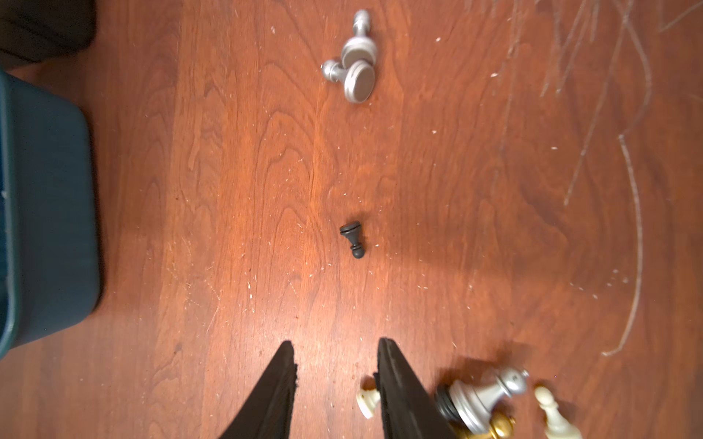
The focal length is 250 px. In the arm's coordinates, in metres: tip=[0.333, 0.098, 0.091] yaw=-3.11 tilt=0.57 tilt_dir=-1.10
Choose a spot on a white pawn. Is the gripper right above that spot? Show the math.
White pawn: pixel (560, 424)
Where the gripper would land: (371, 300)
Error right in the picture ≈ 0.102 m
Error up in the picture ≈ -0.051 m
Picture right, in the arm's axes = (cos(yaw), sin(yaw)) = (cos(-3.11), sin(-3.11)) = (-1.000, -0.032)
Picture up, in the arm's axes = (-sin(yaw), cos(yaw)) = (0.032, -1.000)
Move = error right × picture right + error up × picture up = 0.102 × (-1.000, -0.032) + (-0.051) × (0.032, -1.000) = (-0.104, 0.048) m
Target = tip + move = (0.333, 0.098) + (-0.104, 0.048) = (0.229, 0.146) m
Length of the move = √((-0.104)² + 0.048²) = 0.115 m
Lined up (within 0.02 m)? 0.115 ≥ 0.02, so no
